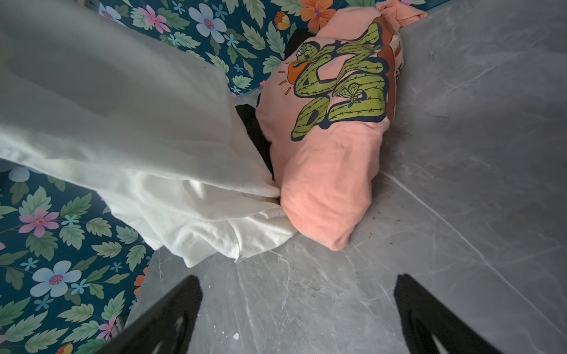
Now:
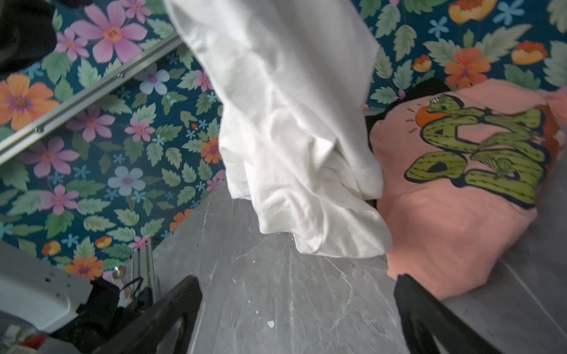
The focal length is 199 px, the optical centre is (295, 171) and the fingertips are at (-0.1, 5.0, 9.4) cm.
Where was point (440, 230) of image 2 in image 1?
[322, 176]
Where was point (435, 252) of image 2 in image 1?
[325, 197]
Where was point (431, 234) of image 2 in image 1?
[317, 183]
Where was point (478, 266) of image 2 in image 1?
[358, 192]
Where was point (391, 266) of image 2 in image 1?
[302, 231]
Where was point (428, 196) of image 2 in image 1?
[307, 148]
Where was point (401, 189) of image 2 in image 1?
[290, 151]
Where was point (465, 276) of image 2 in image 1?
[353, 206]
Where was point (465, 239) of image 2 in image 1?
[342, 173]
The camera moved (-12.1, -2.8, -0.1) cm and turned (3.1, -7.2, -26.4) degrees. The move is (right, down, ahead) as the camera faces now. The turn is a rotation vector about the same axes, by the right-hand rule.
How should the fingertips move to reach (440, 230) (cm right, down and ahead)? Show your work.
Same point in image 1: (322, 176)
Lens distortion: small
Without the rotation = (322, 176) rotated by (-3.1, 7.2, 26.4) degrees = (340, 204)
Shift in x = 340 − 440 = -100 px
Pixels from centre = 340 − 295 = 45 px
Depth = (focal length × move right − pixels from centre × move ahead) ÷ shift = (199 × (-12.1) − 45 × (-0.1)) ÷ (-100) = (-2407.9 − (-4.5)) ÷ (-100) = -2403.4 ÷ (-100) = 24.0 cm
Right of the camera ≈ 17.4 cm
Down from the camera ≈ 6.8 cm
From the fingertips = (right, down, depth) − fingertips = (17.4, 6.8, 24.0) − (-0.1, 5.0, 9.4) = (17.5, 1.8, 14.6) cm
Between the fingers? no
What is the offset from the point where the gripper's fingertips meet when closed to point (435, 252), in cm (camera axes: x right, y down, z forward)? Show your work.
Same point in image 1: (325, 197)
Lens distortion: small
Without the rotation = (325, 197) rotated by (-3.1, 7.2, 26.4) degrees = (333, 225)
Shift in x = 333 − 435 = -102 px
Pixels from centre = 333 − 295 = 38 px
Depth = (focal length × move right − pixels from centre × move ahead) ÷ shift = (199 × (-12.1) − 38 × (-0.1)) ÷ (-102) = (-2407.9 − (-3.8)) ÷ (-102) = -2404.1 ÷ (-102) = 23.6 cm
Right of the camera ≈ 16.6 cm
Down from the camera ≈ 9.1 cm
From the fingertips = (right, down, depth) − fingertips = (16.6, 9.1, 23.6) − (-0.1, 5.0, 9.4) = (16.7, 4.1, 14.2) cm
Between the fingers? no
